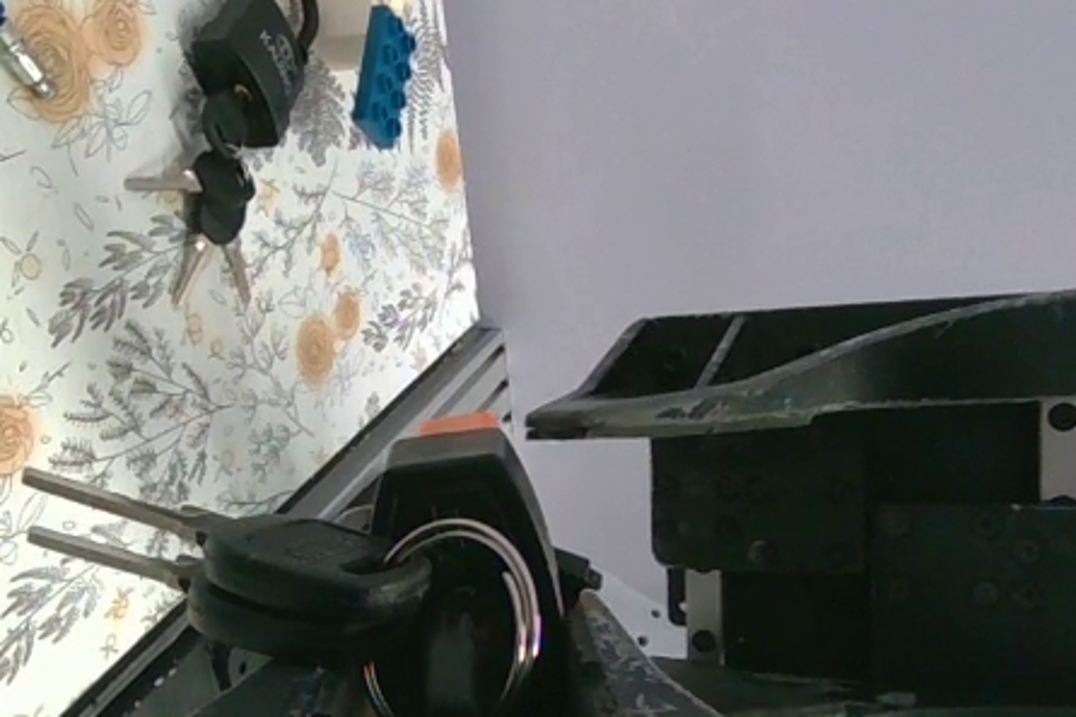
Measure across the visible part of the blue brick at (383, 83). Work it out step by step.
Actual size ≈ 6.8 cm
Endpoints: (374, 145), (394, 11)
Size in the image = √((394 − 374)² + (145 − 11)²) = 135 px
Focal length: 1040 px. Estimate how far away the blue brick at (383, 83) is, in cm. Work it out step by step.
Distance = focal length × actual size ÷ size in the image = 1040 × 6.8 ÷ 135 = 52.4 cm
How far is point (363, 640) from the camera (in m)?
0.114
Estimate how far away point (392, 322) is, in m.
0.659
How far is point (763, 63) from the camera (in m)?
0.674
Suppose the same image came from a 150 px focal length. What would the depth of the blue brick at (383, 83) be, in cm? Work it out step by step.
Distance = focal length × actual size ÷ size in the image = 150 × 6.8 ÷ 135 = 7.6 cm
